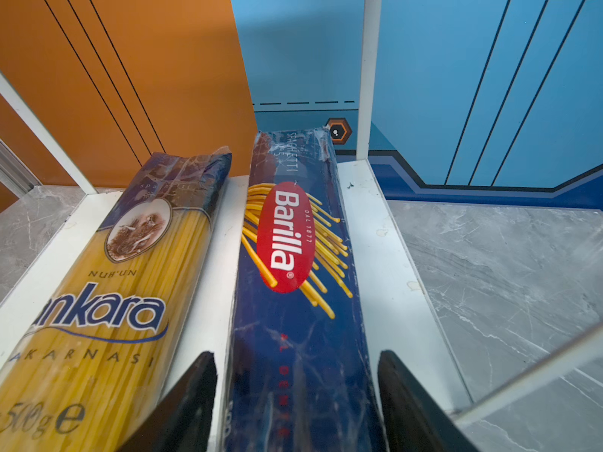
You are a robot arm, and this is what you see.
Work out how far the spot at [386, 106] is from the camera's viewpoint. Answer: 37.3 cm
Depth reading at the spot at [310, 17]? Answer: 31.2 cm
Looking from the camera, how much further away is the spot at [456, 123] than the spot at [173, 271]? Answer: 21.6 cm
